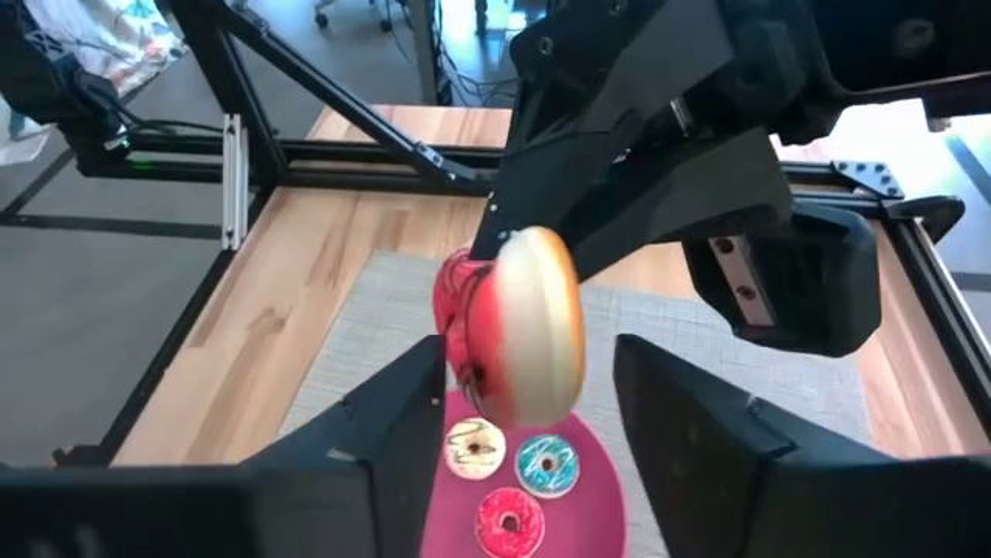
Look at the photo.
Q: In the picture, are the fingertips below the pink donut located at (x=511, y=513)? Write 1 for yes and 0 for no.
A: 0
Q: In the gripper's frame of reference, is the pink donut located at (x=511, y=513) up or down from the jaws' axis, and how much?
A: down by 9 inches
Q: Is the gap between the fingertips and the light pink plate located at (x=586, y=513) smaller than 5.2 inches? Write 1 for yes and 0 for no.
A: 0
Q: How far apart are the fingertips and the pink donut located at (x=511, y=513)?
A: 12 inches
